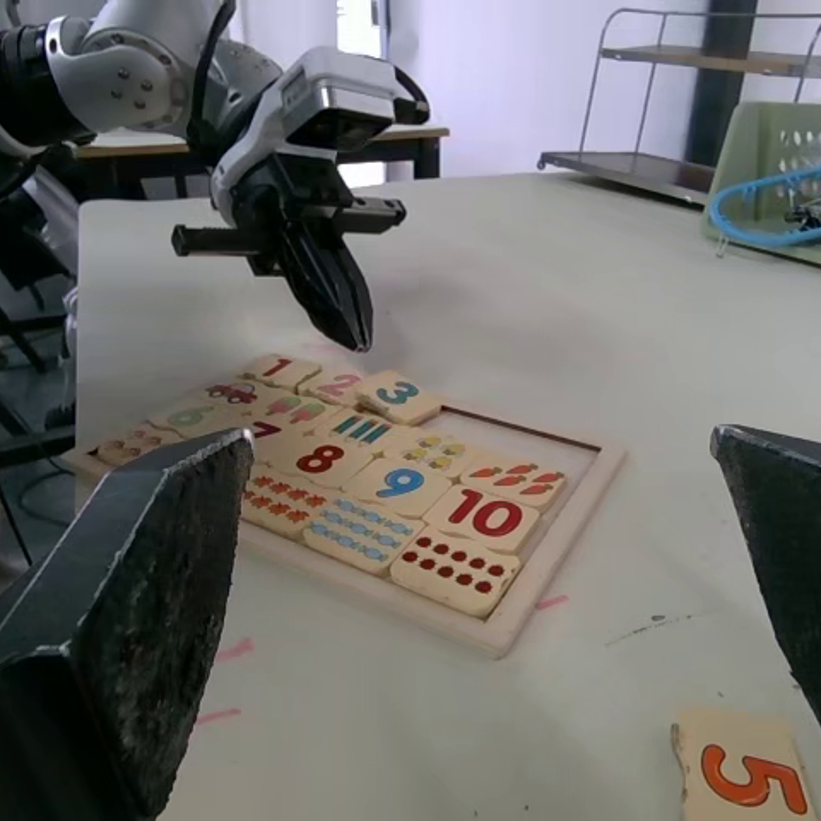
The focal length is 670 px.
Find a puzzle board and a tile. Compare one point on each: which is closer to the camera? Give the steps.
Puzzle board: at (587, 466), depth ≈ 27.0 cm
Tile: at (455, 572), depth ≈ 20.9 cm
Compare the depths: 20.9 < 27.0
Closer to the camera: tile
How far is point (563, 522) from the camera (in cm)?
23.5
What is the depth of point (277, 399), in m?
0.316
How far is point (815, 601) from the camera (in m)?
0.078
